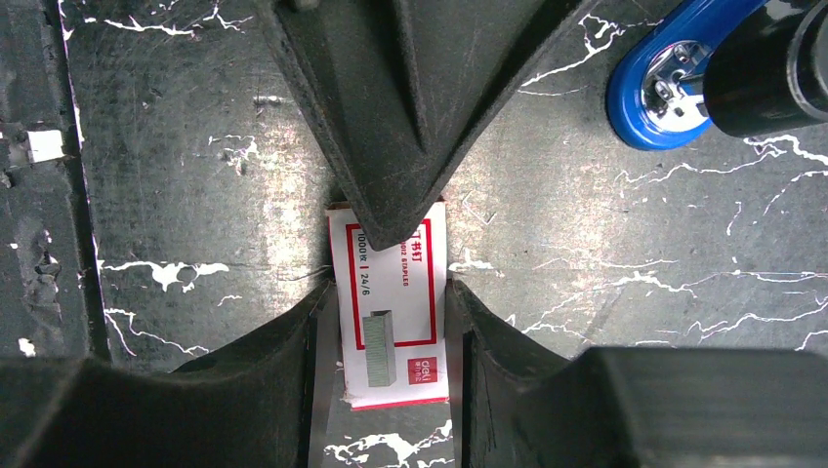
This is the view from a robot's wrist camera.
How far are the fingers' ends from the red-and-white printed carton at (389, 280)?
1.2 cm.
